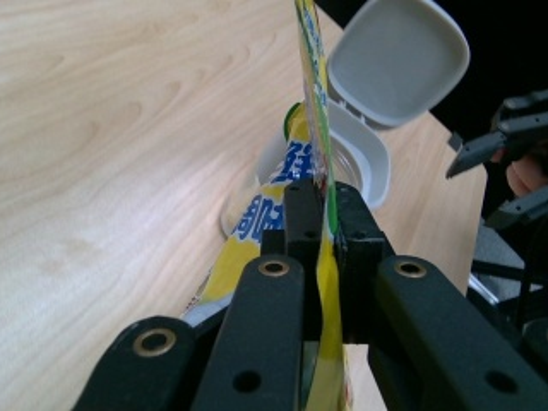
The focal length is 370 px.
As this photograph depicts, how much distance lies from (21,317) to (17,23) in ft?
0.74

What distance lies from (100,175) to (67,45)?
12.4 cm

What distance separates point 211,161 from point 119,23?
0.524 feet

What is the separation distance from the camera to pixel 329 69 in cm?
24.9

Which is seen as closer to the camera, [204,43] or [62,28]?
[62,28]

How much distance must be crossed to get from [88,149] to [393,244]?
281 mm

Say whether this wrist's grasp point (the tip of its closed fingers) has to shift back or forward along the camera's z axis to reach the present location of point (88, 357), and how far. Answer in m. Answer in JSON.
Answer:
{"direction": "forward", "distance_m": 0.088}

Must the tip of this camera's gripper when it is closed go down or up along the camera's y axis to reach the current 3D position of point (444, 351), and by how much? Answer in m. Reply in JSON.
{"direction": "down", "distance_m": 0.019}

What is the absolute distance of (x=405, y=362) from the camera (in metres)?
0.07

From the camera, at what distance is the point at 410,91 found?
0.24 m

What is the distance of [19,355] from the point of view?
18.7 centimetres

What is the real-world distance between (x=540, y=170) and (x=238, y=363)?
32.0cm

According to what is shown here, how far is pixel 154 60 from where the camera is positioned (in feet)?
1.10

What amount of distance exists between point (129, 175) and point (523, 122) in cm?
27.6

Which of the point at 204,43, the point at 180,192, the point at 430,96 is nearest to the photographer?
the point at 430,96

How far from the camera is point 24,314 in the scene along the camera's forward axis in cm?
19.6

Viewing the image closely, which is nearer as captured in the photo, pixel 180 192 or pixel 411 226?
pixel 180 192

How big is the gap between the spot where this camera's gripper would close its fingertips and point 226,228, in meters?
0.17

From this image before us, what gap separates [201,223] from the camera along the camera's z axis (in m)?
0.28

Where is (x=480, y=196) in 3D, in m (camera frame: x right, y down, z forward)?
(0.285, -0.013, 0.506)

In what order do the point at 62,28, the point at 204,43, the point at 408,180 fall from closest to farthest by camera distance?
1. the point at 62,28
2. the point at 204,43
3. the point at 408,180

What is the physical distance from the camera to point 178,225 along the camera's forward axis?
26.5 cm

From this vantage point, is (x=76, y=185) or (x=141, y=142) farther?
(x=141, y=142)

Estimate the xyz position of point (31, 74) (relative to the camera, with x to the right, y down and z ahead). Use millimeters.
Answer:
(-174, -94, 268)

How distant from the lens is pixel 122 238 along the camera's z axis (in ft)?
0.79

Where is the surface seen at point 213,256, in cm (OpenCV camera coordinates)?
(-4.3, 3.6, 26.6)

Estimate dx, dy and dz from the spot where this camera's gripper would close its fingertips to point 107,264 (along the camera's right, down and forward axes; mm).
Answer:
(-114, 34, 117)
